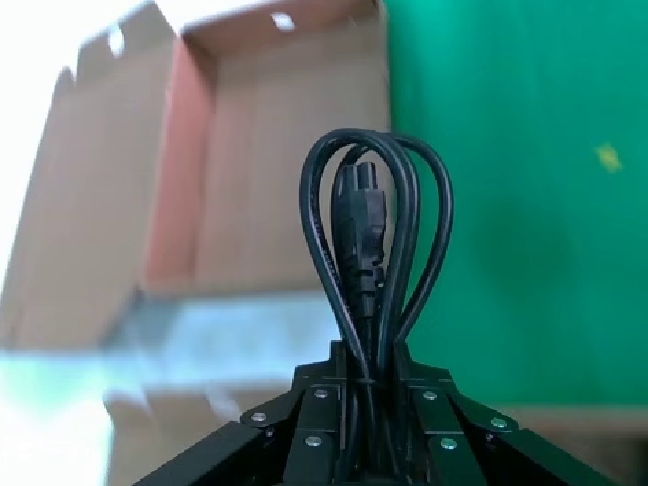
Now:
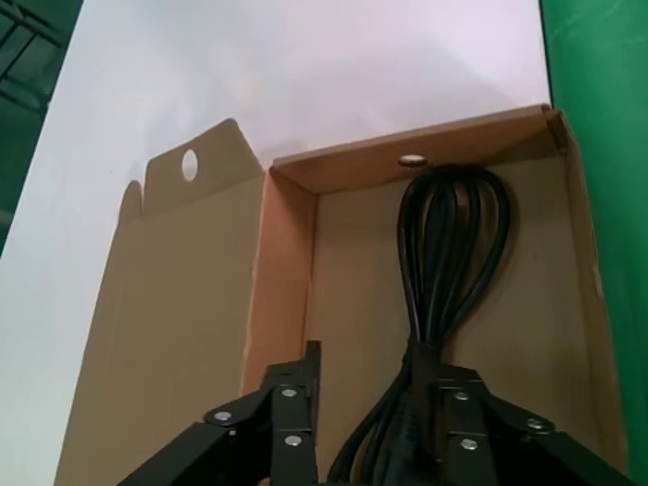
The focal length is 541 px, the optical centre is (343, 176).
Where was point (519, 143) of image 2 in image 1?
[356, 11]
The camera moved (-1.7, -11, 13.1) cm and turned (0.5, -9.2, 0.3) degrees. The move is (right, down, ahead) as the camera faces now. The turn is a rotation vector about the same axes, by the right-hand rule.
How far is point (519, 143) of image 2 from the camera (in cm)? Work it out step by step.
Match in image 1: (356, 11)
Lens distortion: small
With the camera's turn undone = (356, 11) rotated by (-0.5, 9.2, -0.3) degrees = (443, 13)
Shift in y = 13 - 143 = -130 px
Pixels from centre = 13 - 176 = -163 px
Depth = (focal length * move down - pixels from centre * move ahead) / shift = (541 * (-11) - (-163) * 13.1) / (-130) = (-5951 - (-2135.3)) / (-130) = -3815.7 / (-130) = 29.4 cm
